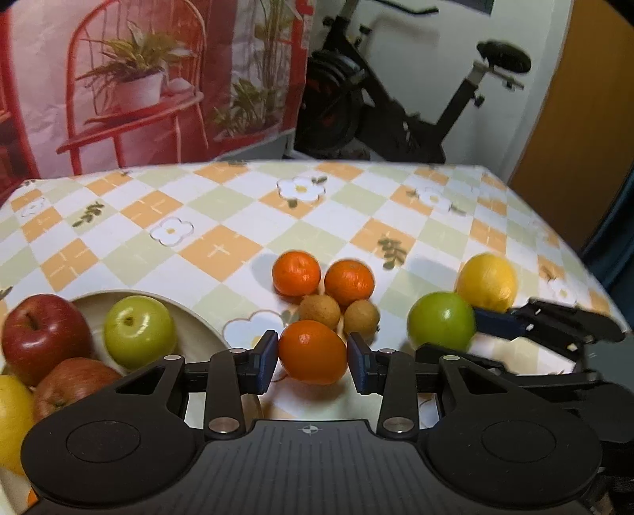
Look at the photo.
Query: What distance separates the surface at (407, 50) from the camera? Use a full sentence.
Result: From the lens, the surface at (407, 50) is about 104.8cm away.
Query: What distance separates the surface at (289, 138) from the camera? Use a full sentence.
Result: From the lens, the surface at (289, 138) is about 121.8cm away.
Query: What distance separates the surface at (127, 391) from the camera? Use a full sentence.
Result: From the lens, the surface at (127, 391) is about 7.3cm away.
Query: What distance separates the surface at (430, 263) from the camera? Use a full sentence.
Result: From the lens, the surface at (430, 263) is about 27.9cm away.
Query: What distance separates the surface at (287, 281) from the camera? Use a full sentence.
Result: From the lens, the surface at (287, 281) is about 21.6cm away.
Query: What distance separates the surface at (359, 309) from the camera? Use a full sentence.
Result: From the lens, the surface at (359, 309) is about 19.8cm away.
